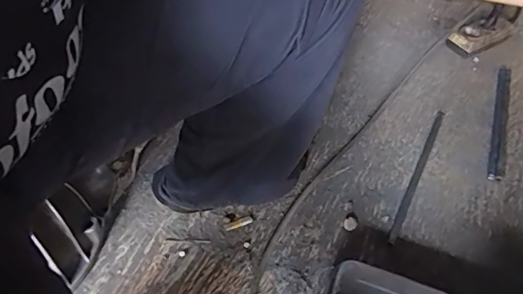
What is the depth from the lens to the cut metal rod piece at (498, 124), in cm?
81.7
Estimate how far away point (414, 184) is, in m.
0.742
